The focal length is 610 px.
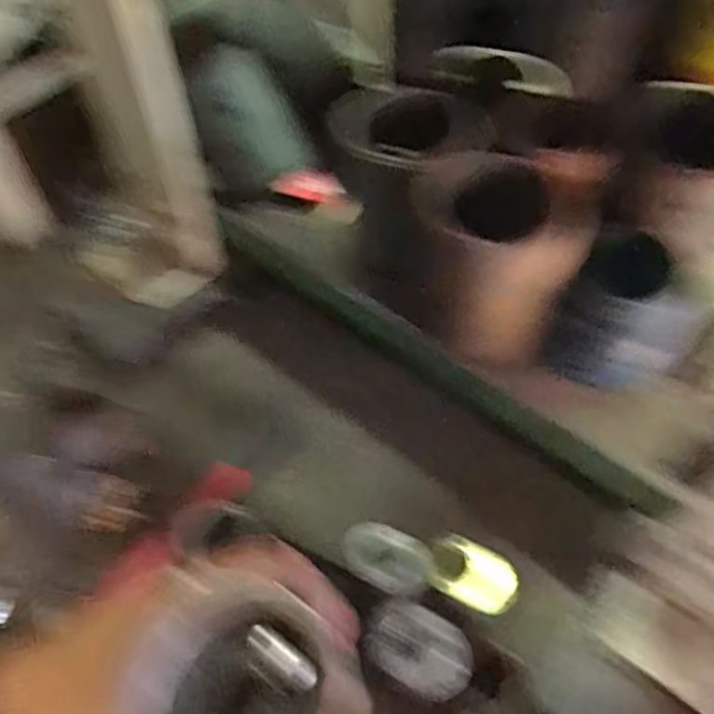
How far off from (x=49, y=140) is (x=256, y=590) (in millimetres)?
688

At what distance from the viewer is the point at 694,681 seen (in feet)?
1.471

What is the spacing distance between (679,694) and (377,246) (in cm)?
45.6

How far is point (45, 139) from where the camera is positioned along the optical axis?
2.339ft

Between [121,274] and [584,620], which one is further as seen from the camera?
[121,274]

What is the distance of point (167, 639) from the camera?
8.40 inches

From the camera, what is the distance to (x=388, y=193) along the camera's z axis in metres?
0.615

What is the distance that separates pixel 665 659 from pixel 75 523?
1.660 ft

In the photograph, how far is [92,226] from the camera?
0.825m

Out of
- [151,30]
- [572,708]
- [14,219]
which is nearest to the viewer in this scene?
[572,708]

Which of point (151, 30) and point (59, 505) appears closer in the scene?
point (59, 505)

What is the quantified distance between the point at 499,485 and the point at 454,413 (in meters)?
0.083

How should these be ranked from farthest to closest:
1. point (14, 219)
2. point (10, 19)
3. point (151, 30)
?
point (14, 219) > point (151, 30) > point (10, 19)

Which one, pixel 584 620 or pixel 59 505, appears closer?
pixel 584 620

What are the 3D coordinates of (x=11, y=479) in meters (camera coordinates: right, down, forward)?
(-0.325, 0.115, 0.570)

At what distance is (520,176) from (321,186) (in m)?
0.241

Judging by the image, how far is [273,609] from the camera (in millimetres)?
220

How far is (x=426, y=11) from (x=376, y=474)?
1.811 feet

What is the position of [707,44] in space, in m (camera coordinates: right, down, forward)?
(0.400, -0.357, 0.692)

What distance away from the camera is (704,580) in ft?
1.461

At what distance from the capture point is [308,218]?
64.8 centimetres

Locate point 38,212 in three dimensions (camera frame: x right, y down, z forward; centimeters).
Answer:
(-42.5, -19.4, 80.8)

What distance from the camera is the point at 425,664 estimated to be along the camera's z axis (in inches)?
17.47
